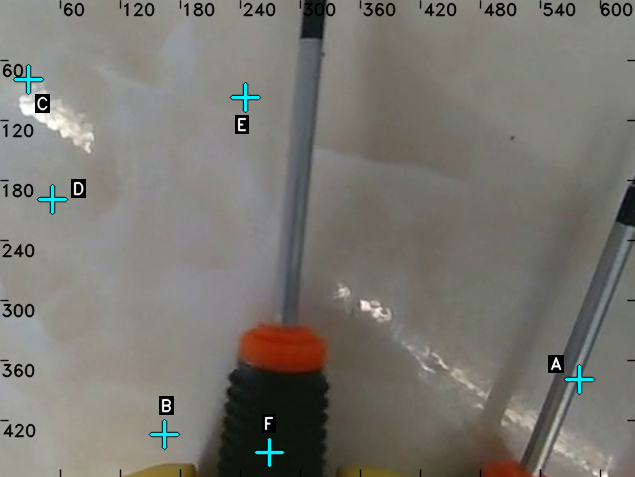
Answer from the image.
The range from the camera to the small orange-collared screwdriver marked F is 8 cm.
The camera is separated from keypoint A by 10 cm.
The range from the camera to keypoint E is 9 cm.
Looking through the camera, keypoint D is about 8 cm away.
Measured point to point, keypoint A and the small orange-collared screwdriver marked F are 5 cm apart.
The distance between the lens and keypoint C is 8 cm.
